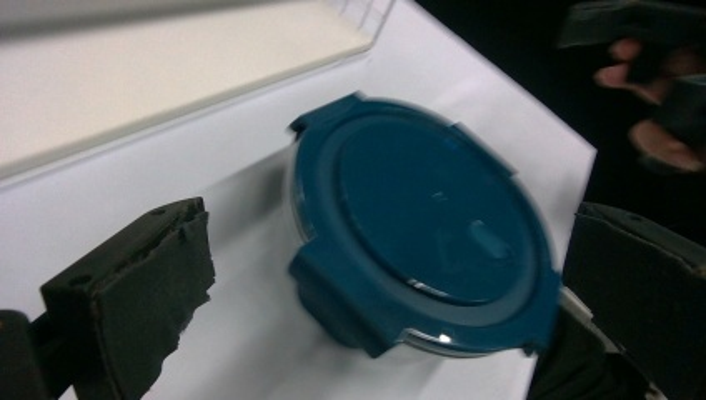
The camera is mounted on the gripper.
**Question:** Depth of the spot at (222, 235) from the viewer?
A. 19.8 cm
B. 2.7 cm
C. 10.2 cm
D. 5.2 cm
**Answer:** A

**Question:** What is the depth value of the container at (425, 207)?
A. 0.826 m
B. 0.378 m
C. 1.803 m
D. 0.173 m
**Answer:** D

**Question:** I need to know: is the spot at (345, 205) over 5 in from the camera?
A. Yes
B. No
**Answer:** A

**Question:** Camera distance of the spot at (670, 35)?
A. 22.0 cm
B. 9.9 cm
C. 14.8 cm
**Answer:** A

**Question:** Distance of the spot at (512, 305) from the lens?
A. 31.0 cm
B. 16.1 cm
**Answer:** B

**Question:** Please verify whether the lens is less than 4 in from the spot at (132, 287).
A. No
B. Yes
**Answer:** B

